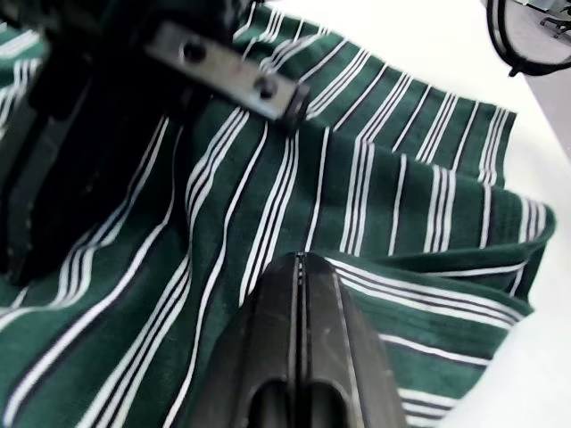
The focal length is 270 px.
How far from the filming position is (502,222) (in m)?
0.144

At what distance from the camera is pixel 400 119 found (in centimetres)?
20.1

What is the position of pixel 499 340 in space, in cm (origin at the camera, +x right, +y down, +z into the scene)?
(8.2, 4.3, 10.7)

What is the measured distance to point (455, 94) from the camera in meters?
0.226

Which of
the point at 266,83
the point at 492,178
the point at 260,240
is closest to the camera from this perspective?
the point at 266,83

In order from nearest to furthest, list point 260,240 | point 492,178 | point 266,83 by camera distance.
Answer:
1. point 266,83
2. point 260,240
3. point 492,178

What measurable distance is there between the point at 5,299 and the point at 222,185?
0.317 ft

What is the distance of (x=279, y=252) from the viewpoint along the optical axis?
0.114 m

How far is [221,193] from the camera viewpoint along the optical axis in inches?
4.66

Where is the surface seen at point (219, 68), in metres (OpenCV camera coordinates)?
(-0.021, -0.049, 0.081)

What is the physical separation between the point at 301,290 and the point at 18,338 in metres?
0.101

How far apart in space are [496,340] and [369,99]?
17.7 centimetres

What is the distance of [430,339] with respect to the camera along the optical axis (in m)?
0.103

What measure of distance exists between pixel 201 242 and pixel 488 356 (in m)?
0.121

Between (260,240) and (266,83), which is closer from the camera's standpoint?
(266,83)

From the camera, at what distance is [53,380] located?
0.088 metres

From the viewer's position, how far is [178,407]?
0.306ft

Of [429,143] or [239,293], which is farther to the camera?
[429,143]

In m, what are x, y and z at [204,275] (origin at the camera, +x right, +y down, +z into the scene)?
(-0.035, 0.017, 0.107)

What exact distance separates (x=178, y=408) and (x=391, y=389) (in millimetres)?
76

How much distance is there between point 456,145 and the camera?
0.196 m

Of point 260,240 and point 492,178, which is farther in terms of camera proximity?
point 492,178

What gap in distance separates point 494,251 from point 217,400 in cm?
12.9
